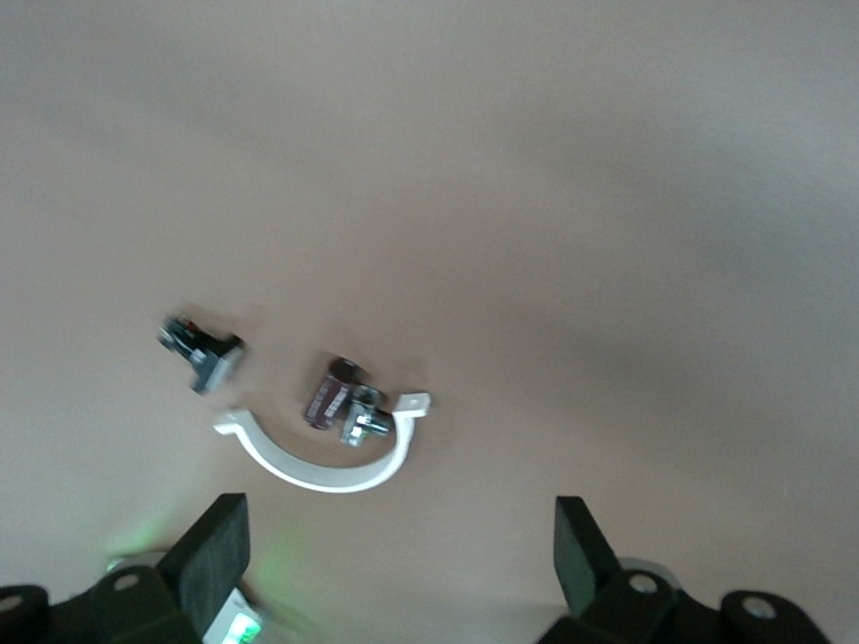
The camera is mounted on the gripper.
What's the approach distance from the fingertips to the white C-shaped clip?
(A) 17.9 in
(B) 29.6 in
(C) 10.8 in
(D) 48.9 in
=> C
